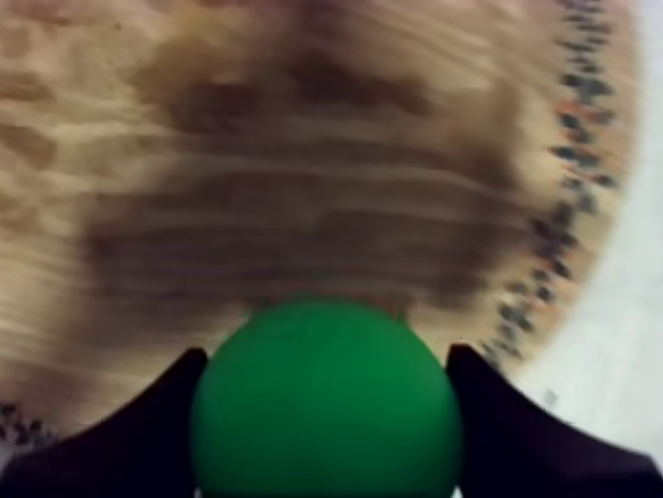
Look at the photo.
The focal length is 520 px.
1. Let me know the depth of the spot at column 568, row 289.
17.3 cm
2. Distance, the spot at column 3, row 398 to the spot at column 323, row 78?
17.0 cm
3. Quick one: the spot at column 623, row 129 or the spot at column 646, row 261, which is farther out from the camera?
The spot at column 646, row 261
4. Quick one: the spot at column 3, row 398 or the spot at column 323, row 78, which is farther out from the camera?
The spot at column 3, row 398
